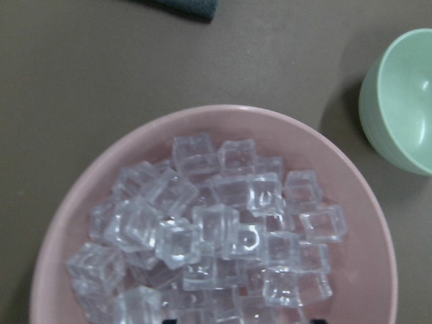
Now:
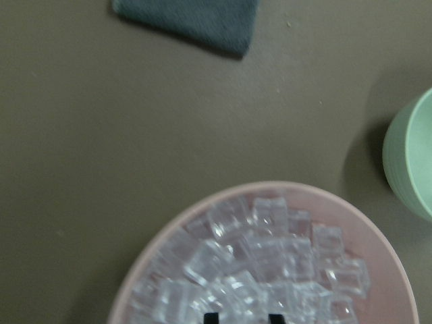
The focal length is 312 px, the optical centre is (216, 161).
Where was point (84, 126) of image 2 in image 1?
[7, 54]
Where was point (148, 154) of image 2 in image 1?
[80, 86]
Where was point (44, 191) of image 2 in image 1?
out of view
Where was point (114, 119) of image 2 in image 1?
[42, 48]
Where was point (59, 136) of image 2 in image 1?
out of view
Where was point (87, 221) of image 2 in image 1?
[8, 157]
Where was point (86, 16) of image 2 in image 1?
out of view
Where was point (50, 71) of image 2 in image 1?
out of view
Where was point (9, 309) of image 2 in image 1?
out of view
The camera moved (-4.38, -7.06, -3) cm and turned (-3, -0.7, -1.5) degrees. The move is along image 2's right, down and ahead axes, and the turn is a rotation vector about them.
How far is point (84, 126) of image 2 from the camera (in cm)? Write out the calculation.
Match in image 1: (7, 54)
Lens distortion: small
With the camera's turn undone = (7, 54) rotated by (3, 0.7, 1.5) degrees = (11, 31)
Parallax in y = 31 - 126 = -95 px
Pixels from centre = 31 - 161 = -130 px
Depth = (focal length * move down - pixels from centre * move ahead) / parallax = (312 * (-7.06) - (-130) * (-3)) / (-95) = (-2202.72 - 390) / (-95) = -2592.72 / (-95) = 27.3 cm
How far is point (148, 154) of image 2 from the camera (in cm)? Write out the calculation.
Match in image 1: (80, 86)
Lens distortion: small
With the camera's turn undone = (80, 86) rotated by (3, 0.7, 1.5) degrees = (85, 65)
Parallax in y = 65 - 154 = -89 px
Pixels from centre = 65 - 161 = -96 px
Depth = (focal length * move down - pixels from centre * move ahead) / parallax = (312 * (-7.06) - (-96) * (-3)) / (-89) = (-2202.72 - 288) / (-89) = -2490.72 / (-89) = 28.0 cm
